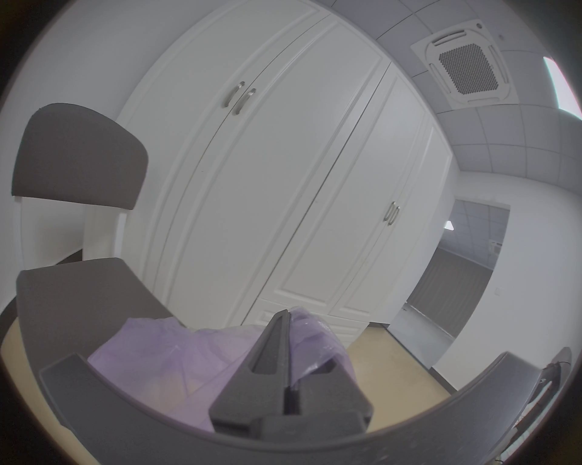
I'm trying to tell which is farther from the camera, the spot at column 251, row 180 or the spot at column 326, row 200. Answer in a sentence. Seen from the camera, of the spot at column 251, row 180 and the spot at column 326, row 200 the further one is the spot at column 326, row 200.
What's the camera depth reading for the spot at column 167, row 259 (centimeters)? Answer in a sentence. The spot at column 167, row 259 is at a depth of 46.9 cm.
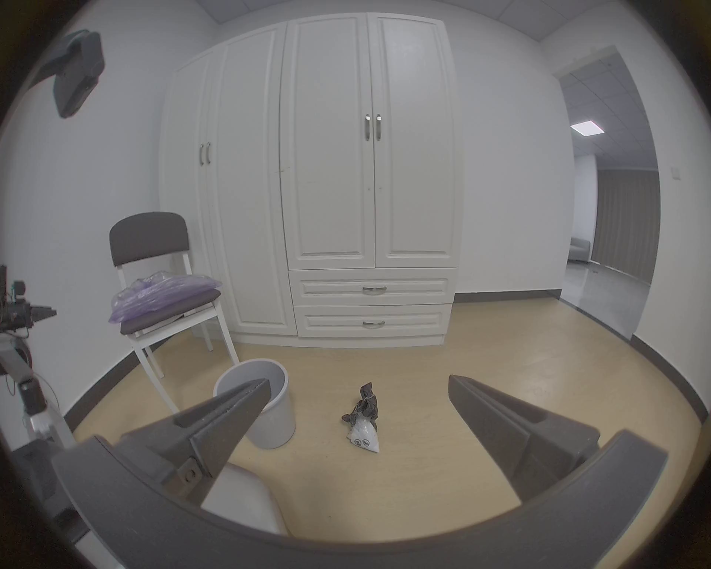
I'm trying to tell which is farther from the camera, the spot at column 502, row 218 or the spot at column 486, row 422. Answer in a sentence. Seen from the camera, of the spot at column 502, row 218 and the spot at column 486, row 422 the further one is the spot at column 502, row 218.
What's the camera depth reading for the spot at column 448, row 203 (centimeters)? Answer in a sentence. The spot at column 448, row 203 is at a depth of 74.6 cm.
